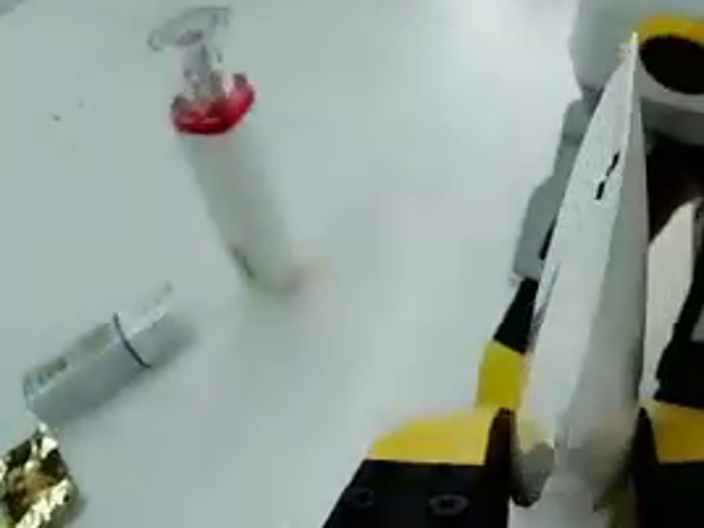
ok so the spot at (605, 48) and the small silver tube at (106, 350), which one is further away from the camera in this shot Answer: The small silver tube at (106, 350) is the more distant one.
How far does the camera sit from the long white tube at (602, 235) in cm? Answer: Maybe 8.3 cm.
What's the range from the camera to the spot at (174, 219) in cm? Answer: The camera is 40.3 cm from the spot at (174, 219).
Can you estimate how far the long white tube at (602, 235) is from the small silver tube at (106, 350) in cm? Answer: My estimate is 29.0 cm.
distance from camera to the spot at (676, 224) in cm? Answer: Roughly 31.3 cm from the viewpoint.
Okay, the spot at (256, 358) versus the spot at (200, 248): which one's closer to the camera? Answer: The nearer one is the spot at (256, 358).
dist the spot at (545, 132) to the spot at (468, 295) in cm? Answer: Best guess: 16.7 cm.
Could you estimate how far the spot at (468, 295) is from the camera in cm? Answer: About 31.7 cm from the camera.
